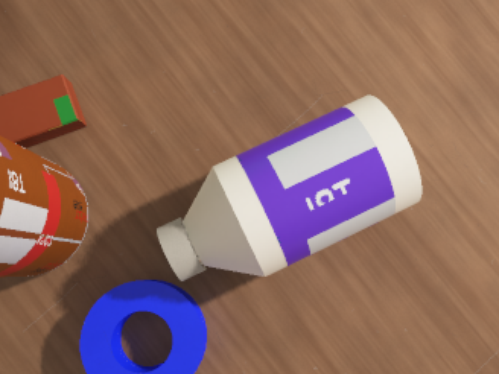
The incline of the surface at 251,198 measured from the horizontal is 8°.
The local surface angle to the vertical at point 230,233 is 52°.
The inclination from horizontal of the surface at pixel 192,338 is 0°.
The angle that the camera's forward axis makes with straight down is 9°.
